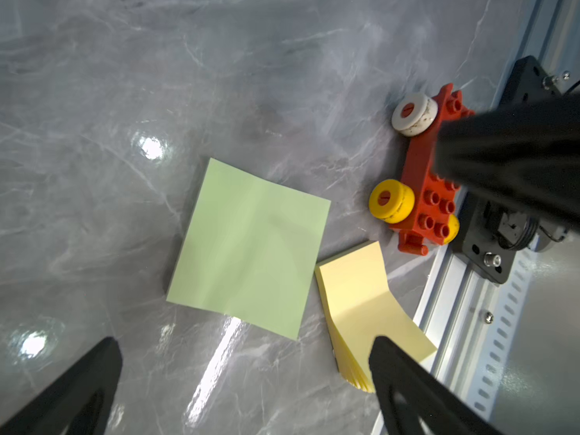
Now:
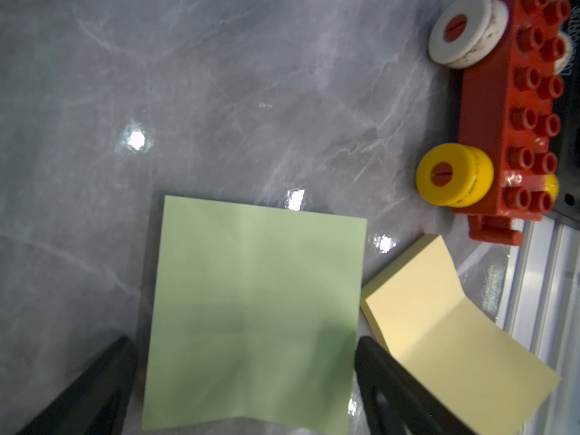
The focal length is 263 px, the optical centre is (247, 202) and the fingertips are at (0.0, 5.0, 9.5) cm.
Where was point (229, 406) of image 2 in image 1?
[223, 305]
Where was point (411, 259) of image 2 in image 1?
[355, 250]
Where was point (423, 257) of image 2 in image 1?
[363, 251]
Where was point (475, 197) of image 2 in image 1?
[400, 216]
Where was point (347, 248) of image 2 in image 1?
[314, 219]
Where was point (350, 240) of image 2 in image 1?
[317, 215]
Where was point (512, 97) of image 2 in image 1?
[432, 160]
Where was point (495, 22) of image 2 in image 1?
[428, 112]
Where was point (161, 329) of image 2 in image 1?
[190, 241]
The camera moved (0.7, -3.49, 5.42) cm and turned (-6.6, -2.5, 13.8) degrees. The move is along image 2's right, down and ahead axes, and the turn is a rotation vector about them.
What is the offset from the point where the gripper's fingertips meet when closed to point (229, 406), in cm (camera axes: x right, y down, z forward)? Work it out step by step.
Match in image 1: (223, 305)
Lens distortion: small
With the camera's turn undone = (223, 305) rotated by (6.6, 2.5, -13.8) degrees = (256, 273)
Disparity in y = 273 − 406 = -133 px
Pixels from centre = 273 − 202 = 71 px
Depth = (focal length × move down − pixels from centre × move ahead) ÷ disparity = (263 × (-3.49) − 71 × 5.42) ÷ (-133) = (-917.87 − 384.82) ÷ (-133) = -1302.69 ÷ (-133) = 9.8 cm
Right of the camera ≈ -0.7 cm
Down from the camera ≈ 7.1 cm
Offset = (right, down, depth) − fingertips = (-0.7, 7.1, 9.8) − (0.0, 5.0, 9.5) = (-0.7, 2.1, 0.3) cm
Would the fingertips close on that exact spot? no
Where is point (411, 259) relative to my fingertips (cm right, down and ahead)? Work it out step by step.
Match in image 1: (355, 250)
Lens distortion: small
With the camera's turn undone = (355, 250) rotated by (6.6, 2.5, -13.8) degrees = (372, 191)
Disparity in y = 191 − 259 = -68 px
Pixels from centre = 191 − 202 = -11 px
Depth = (focal length × move down − pixels from centre × move ahead) ÷ disparity = (263 × (-3.49) − (-11) × 5.42) ÷ (-68) = (-917.87 − (-59.62)) ÷ (-68) = -858.25 ÷ (-68) = 12.6 cm
Right of the camera ≈ 7.9 cm
Down from the camera ≈ 2.5 cm
Offset = (right, down, depth) − fingertips = (7.9, 2.5, 12.6) − (0.0, 5.0, 9.5) = (7.9, -2.5, 3.1) cm
Would the fingertips close on that exact spot? no
